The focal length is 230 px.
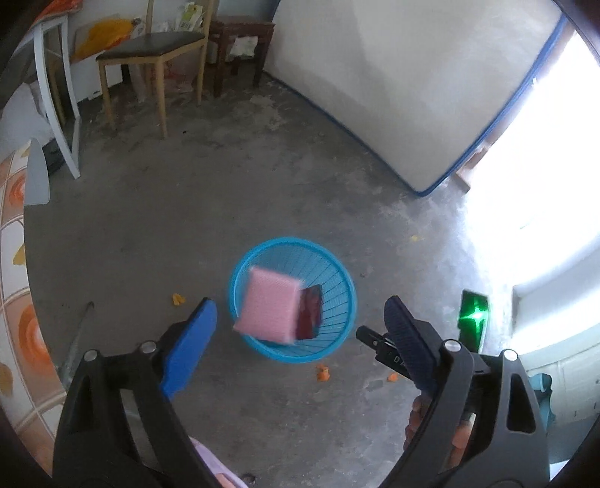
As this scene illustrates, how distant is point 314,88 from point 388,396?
4.926ft

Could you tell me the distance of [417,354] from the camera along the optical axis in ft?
0.241

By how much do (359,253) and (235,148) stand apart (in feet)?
2.103

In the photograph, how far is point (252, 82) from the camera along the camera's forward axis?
3.990 ft

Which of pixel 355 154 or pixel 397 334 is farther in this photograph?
pixel 355 154

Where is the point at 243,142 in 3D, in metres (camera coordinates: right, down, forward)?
(-0.245, -0.409, 0.899)

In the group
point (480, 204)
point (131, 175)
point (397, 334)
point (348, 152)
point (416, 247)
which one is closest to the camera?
point (397, 334)

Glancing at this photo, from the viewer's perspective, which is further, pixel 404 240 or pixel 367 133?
pixel 367 133

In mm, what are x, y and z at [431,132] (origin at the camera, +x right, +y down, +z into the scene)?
(602, -493, 863)

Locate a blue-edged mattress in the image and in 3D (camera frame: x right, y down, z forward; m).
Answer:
(405, 83), at (0.480, -0.719, 0.804)

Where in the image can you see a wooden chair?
(150, 49)

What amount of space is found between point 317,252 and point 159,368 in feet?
1.461

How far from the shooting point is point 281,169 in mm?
878

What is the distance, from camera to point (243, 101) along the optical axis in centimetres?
107.2

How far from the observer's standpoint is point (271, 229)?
2.407ft

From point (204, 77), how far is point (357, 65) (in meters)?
0.863

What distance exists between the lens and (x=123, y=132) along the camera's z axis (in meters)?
0.759

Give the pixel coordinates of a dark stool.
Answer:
(243,27)

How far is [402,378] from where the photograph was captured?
0.599 meters

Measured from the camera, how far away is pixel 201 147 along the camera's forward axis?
82.7cm

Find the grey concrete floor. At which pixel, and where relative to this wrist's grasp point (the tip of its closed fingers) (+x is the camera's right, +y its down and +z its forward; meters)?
[210, 180], offset (-0.323, -0.243, 0.629)
